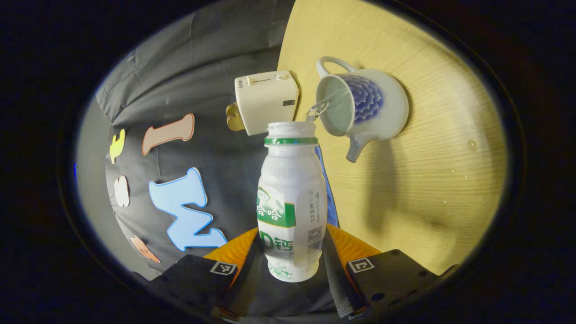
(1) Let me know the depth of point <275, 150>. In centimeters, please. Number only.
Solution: 9.5
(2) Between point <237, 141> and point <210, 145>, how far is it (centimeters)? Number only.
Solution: 10.8
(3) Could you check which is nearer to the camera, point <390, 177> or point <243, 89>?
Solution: point <390, 177>
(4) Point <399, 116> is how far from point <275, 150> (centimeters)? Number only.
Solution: 13.3
